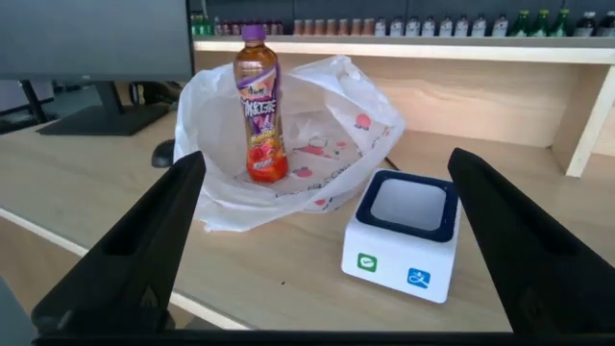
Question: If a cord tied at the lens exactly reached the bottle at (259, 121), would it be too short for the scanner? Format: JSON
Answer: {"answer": "no"}

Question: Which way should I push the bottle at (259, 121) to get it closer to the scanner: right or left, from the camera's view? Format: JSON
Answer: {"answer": "right"}

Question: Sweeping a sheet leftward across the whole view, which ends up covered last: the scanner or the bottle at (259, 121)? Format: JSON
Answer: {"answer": "the bottle"}

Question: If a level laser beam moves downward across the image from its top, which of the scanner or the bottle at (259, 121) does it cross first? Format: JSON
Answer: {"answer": "the bottle"}

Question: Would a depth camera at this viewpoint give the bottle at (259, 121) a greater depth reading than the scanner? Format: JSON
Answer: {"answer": "yes"}

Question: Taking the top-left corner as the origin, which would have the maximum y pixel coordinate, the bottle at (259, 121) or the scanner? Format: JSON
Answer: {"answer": "the scanner"}

